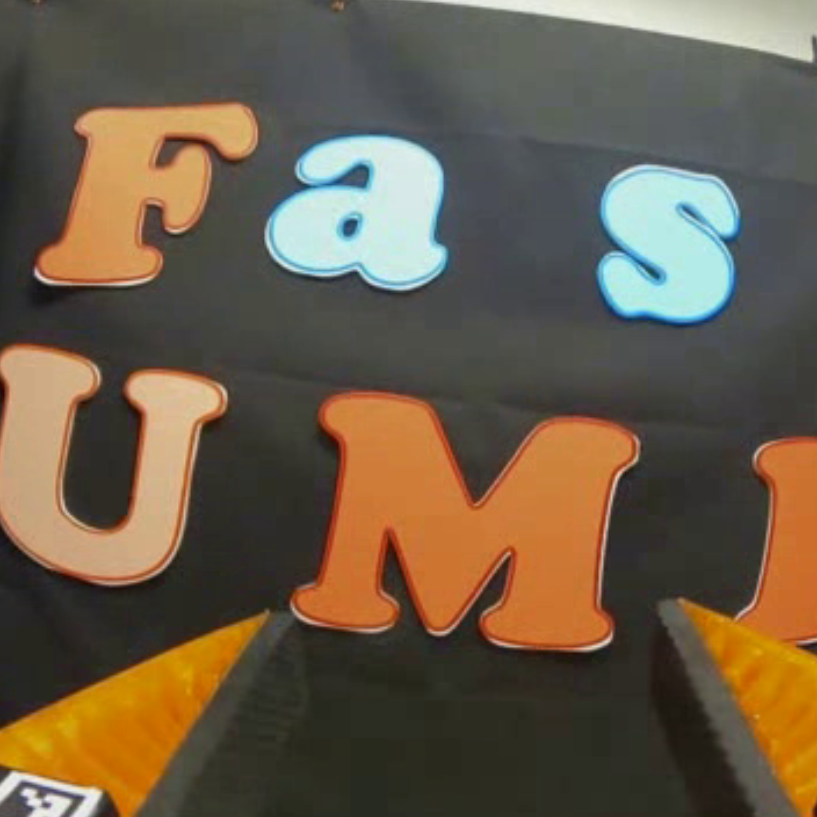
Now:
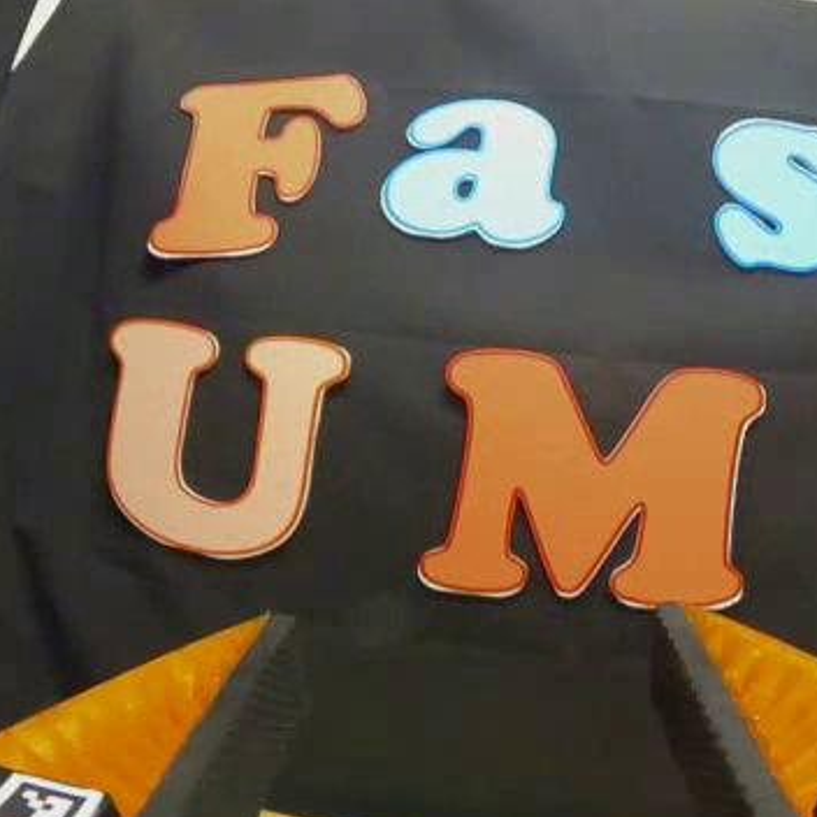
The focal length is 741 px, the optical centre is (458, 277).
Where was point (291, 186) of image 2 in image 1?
[178, 217]
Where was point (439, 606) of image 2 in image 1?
[313, 639]
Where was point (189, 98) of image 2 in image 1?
[84, 121]
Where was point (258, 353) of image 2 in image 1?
[138, 386]
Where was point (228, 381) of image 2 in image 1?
[109, 412]
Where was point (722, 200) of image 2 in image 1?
[607, 248]
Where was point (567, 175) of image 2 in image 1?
[452, 217]
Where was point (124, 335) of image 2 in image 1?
[9, 360]
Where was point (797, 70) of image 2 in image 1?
[694, 115]
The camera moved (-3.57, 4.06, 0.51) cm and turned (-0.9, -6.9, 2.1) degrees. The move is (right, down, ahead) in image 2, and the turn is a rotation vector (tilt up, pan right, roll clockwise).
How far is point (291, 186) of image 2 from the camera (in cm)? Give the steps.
Same point in image 1: (178, 217)
Lens distortion: too large to triangulate
Estimated depth ≈ 89.8 cm
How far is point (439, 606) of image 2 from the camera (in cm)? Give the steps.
Same point in image 1: (313, 639)
Lens distortion: too large to triangulate
Estimated depth ≈ 73.6 cm
